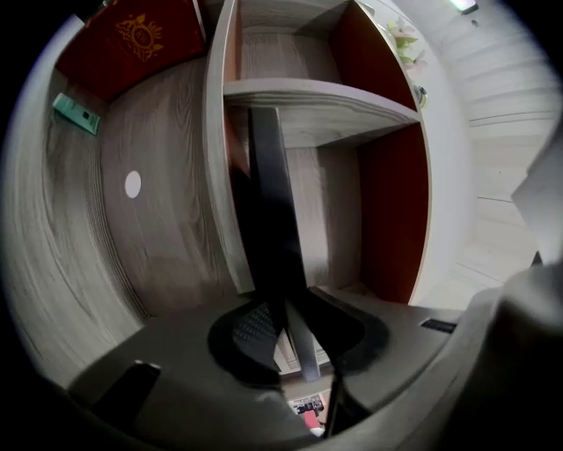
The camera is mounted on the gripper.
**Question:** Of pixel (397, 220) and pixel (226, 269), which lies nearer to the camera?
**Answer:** pixel (397, 220)

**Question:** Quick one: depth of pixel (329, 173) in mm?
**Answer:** about 207 millimetres

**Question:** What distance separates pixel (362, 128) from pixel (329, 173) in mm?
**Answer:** about 90 millimetres

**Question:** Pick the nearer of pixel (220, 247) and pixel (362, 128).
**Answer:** pixel (362, 128)

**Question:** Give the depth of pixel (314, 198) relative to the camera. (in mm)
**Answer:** about 213 millimetres

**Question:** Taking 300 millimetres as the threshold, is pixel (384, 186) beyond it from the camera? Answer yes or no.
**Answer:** no

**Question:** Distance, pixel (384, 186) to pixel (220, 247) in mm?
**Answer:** about 276 millimetres

